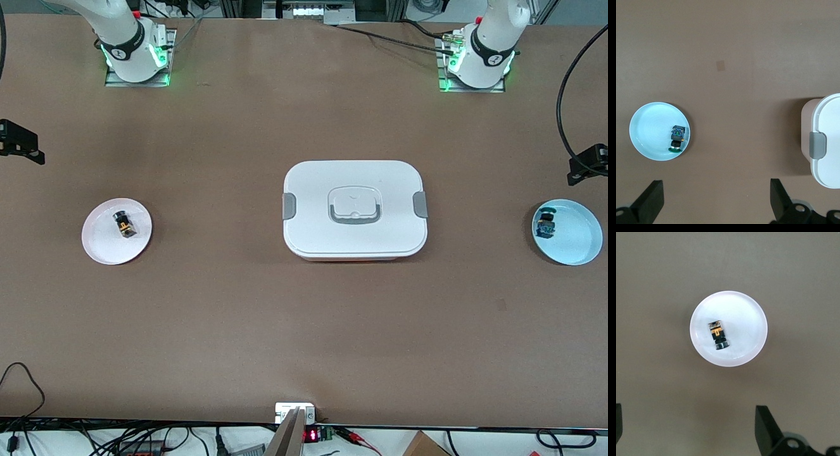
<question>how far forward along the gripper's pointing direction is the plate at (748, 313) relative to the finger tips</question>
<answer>approx. 38.9 centimetres</answer>
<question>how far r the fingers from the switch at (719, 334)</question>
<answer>approx. 38.4 centimetres</answer>
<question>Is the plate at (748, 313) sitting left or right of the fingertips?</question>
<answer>right</answer>
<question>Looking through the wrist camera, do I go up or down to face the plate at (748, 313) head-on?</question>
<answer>up</answer>
